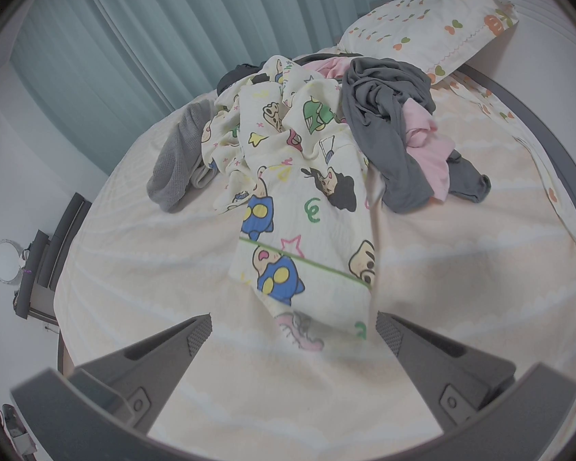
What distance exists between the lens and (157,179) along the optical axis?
0.239 m

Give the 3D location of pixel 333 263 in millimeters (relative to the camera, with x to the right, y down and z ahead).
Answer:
(34, 25, 131)

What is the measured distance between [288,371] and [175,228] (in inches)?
10.13

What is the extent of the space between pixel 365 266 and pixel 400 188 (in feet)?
0.288

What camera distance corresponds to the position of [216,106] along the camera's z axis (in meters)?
0.280

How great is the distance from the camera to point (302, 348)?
0.428 ft

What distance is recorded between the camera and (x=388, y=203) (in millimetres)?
164

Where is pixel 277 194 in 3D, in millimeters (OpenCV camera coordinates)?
(-9, -32, 154)

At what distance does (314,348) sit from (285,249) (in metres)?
0.086

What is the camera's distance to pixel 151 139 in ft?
2.420

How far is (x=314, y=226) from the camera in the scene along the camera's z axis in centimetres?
14.1

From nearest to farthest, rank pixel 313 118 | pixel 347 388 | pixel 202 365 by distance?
pixel 347 388 → pixel 202 365 → pixel 313 118

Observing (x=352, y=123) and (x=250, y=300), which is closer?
(x=250, y=300)

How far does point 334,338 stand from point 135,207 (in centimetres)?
52.7

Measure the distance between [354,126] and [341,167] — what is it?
0.268 feet

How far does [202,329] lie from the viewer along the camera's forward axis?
0.270ft

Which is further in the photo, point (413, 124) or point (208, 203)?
point (208, 203)

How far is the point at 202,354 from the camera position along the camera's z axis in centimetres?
15.1

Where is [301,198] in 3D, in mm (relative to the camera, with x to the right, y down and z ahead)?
(12, -27, 149)

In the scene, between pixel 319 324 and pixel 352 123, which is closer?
pixel 319 324

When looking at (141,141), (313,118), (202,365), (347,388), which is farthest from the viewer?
(141,141)

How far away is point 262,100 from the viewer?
0.650ft

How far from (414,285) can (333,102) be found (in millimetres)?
239
